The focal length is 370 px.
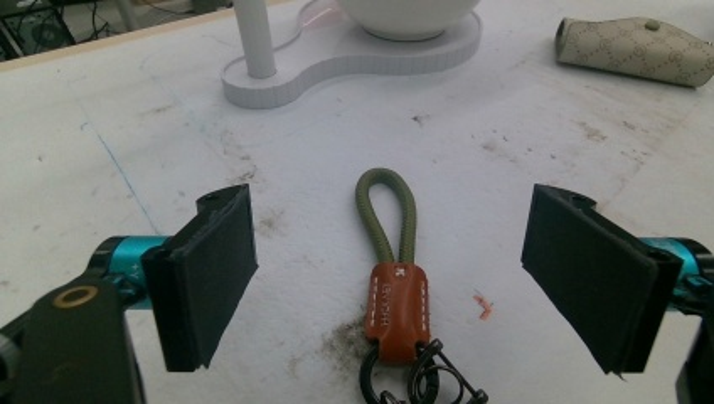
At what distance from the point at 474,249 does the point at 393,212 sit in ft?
0.145

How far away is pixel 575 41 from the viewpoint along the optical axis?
0.295m

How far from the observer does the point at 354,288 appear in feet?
0.525

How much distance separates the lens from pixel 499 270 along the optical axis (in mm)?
168

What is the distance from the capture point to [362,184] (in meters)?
0.197

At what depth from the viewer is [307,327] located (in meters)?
0.147

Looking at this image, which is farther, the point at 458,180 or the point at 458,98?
the point at 458,98

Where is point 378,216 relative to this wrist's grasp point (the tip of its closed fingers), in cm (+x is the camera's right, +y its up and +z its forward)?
(0.1, 0.0, 7.6)

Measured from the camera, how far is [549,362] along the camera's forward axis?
13.9 cm

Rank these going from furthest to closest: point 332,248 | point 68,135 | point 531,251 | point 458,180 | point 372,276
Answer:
point 68,135, point 458,180, point 332,248, point 372,276, point 531,251

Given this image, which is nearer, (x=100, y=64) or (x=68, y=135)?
(x=68, y=135)

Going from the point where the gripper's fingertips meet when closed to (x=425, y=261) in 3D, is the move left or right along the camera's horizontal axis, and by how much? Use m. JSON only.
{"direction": "right", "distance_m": 0.022}

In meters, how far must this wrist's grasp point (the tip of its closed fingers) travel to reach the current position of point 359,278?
0.057

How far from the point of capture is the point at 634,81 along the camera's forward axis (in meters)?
0.298

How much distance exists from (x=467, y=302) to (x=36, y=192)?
22.9 centimetres

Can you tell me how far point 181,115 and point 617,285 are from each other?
10.18 inches

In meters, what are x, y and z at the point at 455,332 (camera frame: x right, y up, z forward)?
(0.040, -0.053, 0.147)

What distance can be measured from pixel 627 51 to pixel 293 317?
323mm

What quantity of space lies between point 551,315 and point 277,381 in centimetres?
11.4

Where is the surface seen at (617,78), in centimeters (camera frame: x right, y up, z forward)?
(21.5, 10.3, 30.0)

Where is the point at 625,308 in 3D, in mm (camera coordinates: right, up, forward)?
(53, -21, 72)

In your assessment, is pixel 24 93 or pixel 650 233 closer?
pixel 650 233

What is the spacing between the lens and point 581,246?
0.277 feet

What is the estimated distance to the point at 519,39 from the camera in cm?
35.4

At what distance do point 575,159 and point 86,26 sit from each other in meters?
2.010

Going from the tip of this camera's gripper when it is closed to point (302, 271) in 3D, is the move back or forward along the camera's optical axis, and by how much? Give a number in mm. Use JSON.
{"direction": "forward", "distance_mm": 52}

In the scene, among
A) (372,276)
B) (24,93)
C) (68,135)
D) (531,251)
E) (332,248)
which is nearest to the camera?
(531,251)
